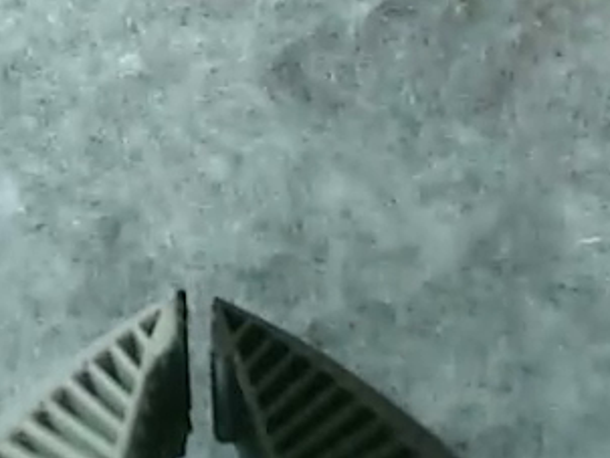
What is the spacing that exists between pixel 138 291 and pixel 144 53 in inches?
1.86

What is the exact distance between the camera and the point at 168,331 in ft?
0.419

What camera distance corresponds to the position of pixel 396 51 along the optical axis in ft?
0.595

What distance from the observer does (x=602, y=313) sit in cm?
17.4

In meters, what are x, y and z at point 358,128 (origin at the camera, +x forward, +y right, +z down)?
(0.179, 0.011, -0.020)

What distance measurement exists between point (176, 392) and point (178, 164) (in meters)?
0.061

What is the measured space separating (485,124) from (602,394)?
0.183 feet

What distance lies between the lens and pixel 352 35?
0.596ft

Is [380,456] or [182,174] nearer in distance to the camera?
[380,456]

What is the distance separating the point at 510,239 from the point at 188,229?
6.2 centimetres

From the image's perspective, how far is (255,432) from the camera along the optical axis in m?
0.107

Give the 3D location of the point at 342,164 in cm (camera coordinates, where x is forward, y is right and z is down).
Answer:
(17.7, 0.7, -1.3)

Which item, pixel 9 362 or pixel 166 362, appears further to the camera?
pixel 9 362

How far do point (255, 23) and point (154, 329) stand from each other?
7.7 cm

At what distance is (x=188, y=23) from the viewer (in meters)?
0.181

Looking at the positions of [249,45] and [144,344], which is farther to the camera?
[249,45]

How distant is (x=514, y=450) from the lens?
0.555 feet

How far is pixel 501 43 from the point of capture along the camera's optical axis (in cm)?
18.3

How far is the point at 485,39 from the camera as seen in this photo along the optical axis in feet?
0.599

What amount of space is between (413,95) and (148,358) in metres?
0.085

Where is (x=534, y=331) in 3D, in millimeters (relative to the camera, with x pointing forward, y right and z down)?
(173, 43, 19)
